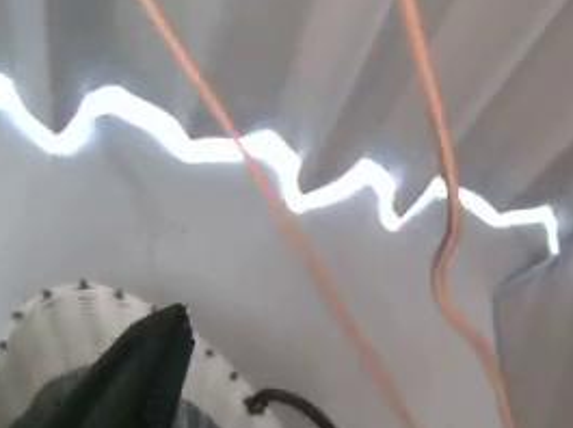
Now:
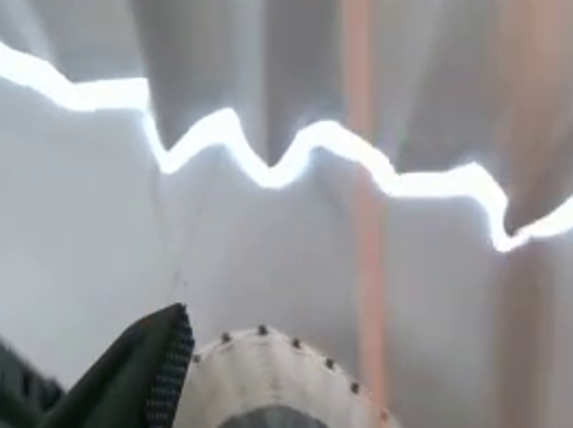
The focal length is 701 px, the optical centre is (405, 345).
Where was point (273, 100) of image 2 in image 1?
[55, 68]
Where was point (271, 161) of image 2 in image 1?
[56, 128]
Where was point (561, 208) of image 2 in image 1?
[350, 171]
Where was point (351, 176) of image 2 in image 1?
[141, 143]
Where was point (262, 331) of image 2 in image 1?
[83, 286]
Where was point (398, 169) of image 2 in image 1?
[191, 136]
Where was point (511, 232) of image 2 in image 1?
[305, 193]
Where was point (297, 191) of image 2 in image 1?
[86, 157]
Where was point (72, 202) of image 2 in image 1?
out of view
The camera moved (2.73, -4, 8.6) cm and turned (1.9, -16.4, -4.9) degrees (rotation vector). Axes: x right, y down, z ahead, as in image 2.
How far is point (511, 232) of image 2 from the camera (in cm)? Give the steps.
Same point in image 1: (305, 193)
Lens distortion: small
Without the rotation = (305, 193) rotated by (-1.9, 16.4, 4.9) degrees = (519, 218)
Parallax in y = 218 - 232 = -14 px
Pixels from centre = 218 - 345 = -127 px
Depth = (focal length × move down - pixels from centre × move ahead) / parallax = (701 × (-4) - (-127) × 8.6) / (-14) = (-2804 - (-1092.2)) / (-14) = -1711.8 / (-14) = 122.3 cm
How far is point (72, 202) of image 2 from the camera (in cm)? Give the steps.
Same point in image 1: out of view, so can't triangulate
Estimated depth ≈ 110.1 cm
